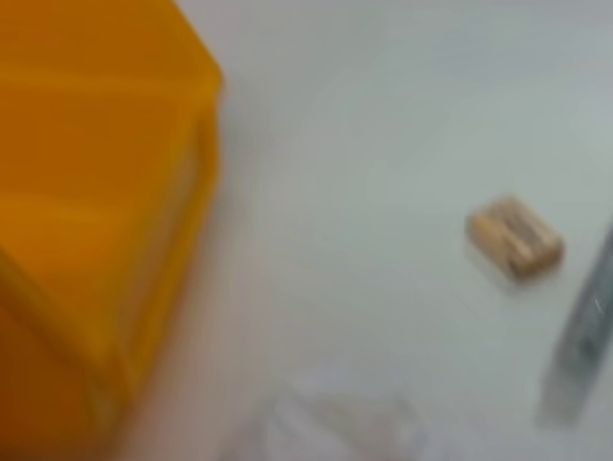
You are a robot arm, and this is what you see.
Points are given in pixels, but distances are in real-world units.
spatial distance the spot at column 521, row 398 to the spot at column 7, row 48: 21.4 centimetres
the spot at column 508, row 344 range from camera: 36.8 centimetres
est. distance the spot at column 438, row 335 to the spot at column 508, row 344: 2.4 centimetres
